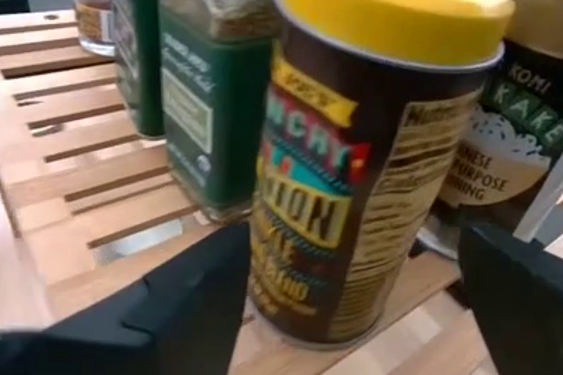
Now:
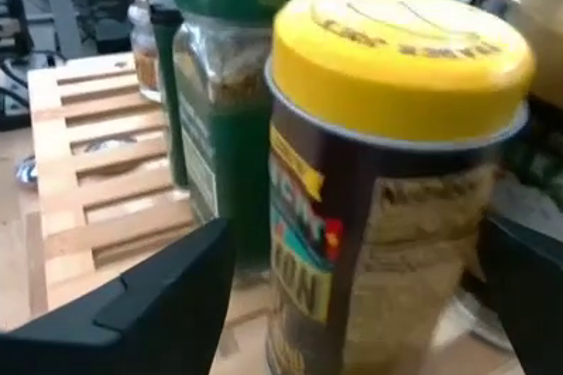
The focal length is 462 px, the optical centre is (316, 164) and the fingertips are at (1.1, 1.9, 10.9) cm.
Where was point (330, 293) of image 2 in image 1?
[346, 218]
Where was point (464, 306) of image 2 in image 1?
[426, 226]
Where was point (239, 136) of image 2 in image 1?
[238, 72]
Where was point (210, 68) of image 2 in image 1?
[212, 4]
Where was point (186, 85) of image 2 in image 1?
[176, 24]
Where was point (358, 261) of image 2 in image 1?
[376, 183]
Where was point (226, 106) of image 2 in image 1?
[229, 41]
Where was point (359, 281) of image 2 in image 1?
[371, 203]
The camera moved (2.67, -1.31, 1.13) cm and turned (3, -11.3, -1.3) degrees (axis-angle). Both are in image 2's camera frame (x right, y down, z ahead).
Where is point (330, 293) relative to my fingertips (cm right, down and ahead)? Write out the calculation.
Match in image 1: (346, 218)
Lens distortion: small
Without the rotation = (346, 218) rotated by (-3, 11.3, 1.3) degrees = (439, 247)
Parallax in x = 439 - 330 = 109 px
Pixels from centre = 439 - 316 = 123 px
Depth = (focal length * move right - pixels from centre * move ahead) / parallax = (462 * 2.67 - 123 * 1.13) / 109 = (1233.54 - 138.99) / 109 = 1094.55 / 109 = 10.0 cm
Right of the camera = (x - centre x) * depth / focal length = (330 - 316) * 10.0 / 462 = 0.3 cm
Down from the camera = (y - centre y) * depth / focal length = (293 - 164) * 10.0 / 462 = 2.8 cm
Offset = (right, down, depth) - fingertips = (0.3, 2.8, 10.0) - (1.1, 1.9, 10.9) = (-0.8, 0.9, -0.9) cm
Would closing now pinch that exact spot? yes
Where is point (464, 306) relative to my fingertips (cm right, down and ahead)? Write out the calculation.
Match in image 1: (426, 226)
Lens distortion: small
Without the rotation = (426, 226) rotated by (-3, 11.3, 1.3) degrees = (528, 260)
Parallax in x = 528 - 464 = 64 px
Pixels from centre = 528 - 316 = 212 px
Depth = (focal length * move right - pixels from centre * move ahead) / parallax = (462 * 2.67 - 212 * 1.13) / 64 = (1233.54 - 239.56) / 64 = 993.98 / 64 = 15.5 cm
Right of the camera = (x - centre x) * depth / focal length = (464 - 316) * 15.5 / 462 = 5.0 cm
Down from the camera = (y - centre y) * depth / focal length = (306 - 164) * 15.5 / 462 = 4.8 cm
Offset = (right, down, depth) - fingertips = (5.0, 4.8, 15.5) - (1.1, 1.9, 10.9) = (3.9, 2.9, 4.6) cm
Would closing now pinch that exact spot? no
